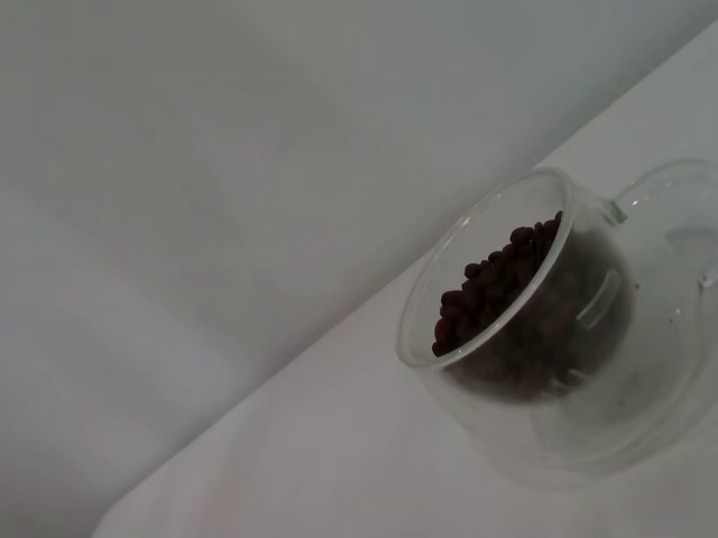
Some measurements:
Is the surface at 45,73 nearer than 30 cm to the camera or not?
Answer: No.
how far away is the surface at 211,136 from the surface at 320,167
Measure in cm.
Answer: 8.3 cm.
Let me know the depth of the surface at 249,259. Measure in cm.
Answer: 57.6 cm.
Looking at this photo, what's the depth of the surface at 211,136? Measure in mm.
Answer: 503 mm.
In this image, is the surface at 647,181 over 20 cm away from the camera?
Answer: Yes.
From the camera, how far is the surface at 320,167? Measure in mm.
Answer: 511 mm.
